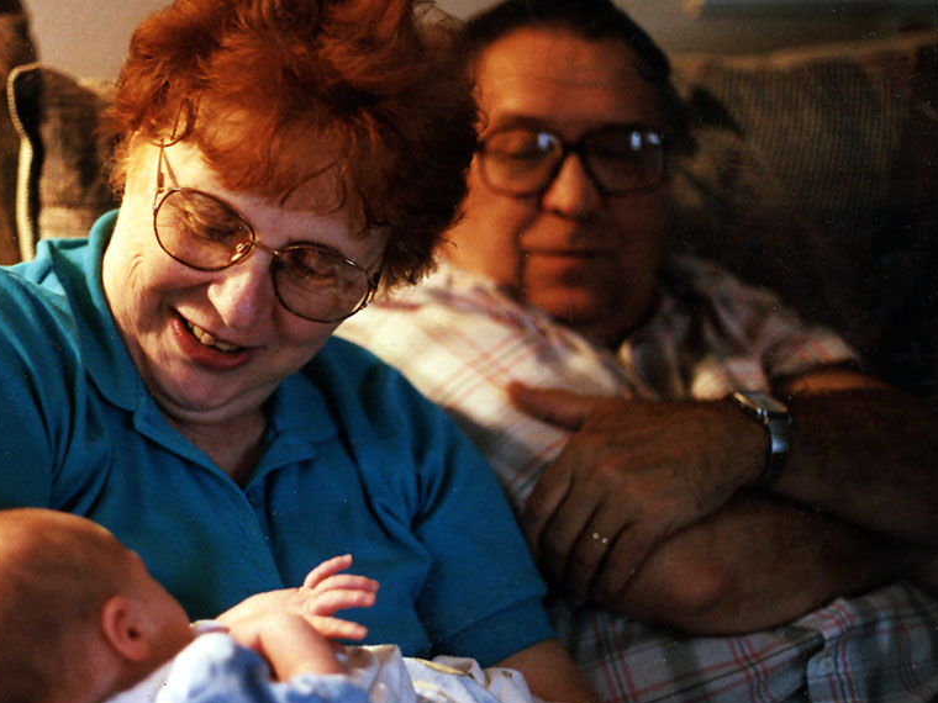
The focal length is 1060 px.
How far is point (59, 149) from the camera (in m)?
1.01
